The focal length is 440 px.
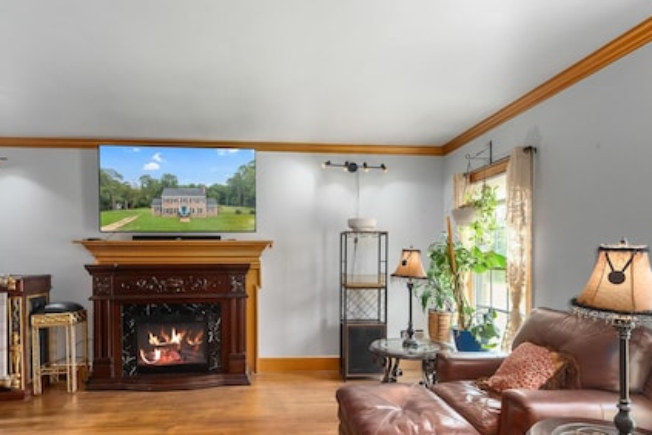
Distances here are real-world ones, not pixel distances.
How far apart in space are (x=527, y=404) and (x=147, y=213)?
13.7 ft

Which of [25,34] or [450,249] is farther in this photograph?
[450,249]

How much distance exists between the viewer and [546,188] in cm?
354

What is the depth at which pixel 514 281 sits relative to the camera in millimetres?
3695

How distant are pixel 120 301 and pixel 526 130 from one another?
4.15 meters

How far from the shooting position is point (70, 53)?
2815mm

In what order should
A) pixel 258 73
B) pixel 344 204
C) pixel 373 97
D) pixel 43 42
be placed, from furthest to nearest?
pixel 344 204 > pixel 373 97 > pixel 258 73 > pixel 43 42

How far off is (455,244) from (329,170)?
1704 millimetres

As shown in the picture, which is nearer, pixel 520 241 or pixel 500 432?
pixel 500 432

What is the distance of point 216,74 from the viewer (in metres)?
3.20

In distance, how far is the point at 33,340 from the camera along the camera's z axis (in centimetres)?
413

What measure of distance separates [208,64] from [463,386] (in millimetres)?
2731

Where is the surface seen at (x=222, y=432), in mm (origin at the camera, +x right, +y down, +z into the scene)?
(-798, 1657, 3236)

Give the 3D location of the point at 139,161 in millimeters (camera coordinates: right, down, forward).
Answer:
(-2076, -612, 4873)

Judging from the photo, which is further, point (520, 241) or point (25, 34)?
point (520, 241)

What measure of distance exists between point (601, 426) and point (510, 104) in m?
2.82

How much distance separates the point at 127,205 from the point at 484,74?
3773mm

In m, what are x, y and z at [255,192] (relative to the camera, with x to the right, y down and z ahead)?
(-0.83, -0.28, 5.11)

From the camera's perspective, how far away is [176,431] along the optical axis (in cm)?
326

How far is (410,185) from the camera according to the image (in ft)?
18.0

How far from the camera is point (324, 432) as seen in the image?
128 inches

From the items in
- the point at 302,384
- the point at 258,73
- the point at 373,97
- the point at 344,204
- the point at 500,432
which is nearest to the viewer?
the point at 500,432

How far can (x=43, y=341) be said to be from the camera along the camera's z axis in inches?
178
